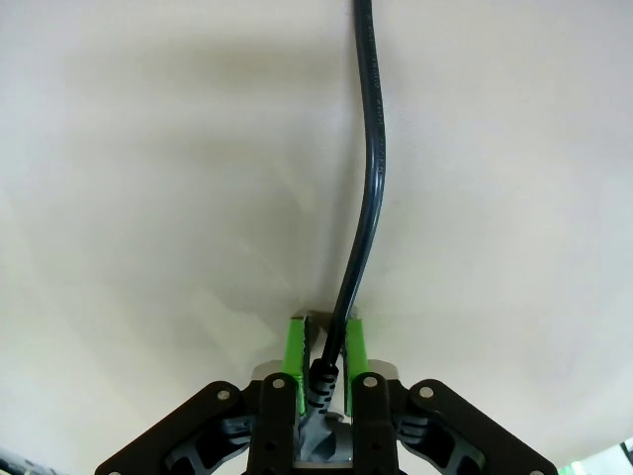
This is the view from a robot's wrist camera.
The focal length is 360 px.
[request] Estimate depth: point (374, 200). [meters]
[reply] The depth is 0.124m.
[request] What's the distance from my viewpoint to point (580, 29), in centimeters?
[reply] The depth is 10.6cm.
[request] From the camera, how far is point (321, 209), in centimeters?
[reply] Point (321, 209) sits about 13.4cm away.
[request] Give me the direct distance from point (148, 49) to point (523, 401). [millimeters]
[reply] 276mm
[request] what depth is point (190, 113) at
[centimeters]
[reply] Maybe 11.6cm.
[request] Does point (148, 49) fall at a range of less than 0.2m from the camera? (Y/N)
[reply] Y
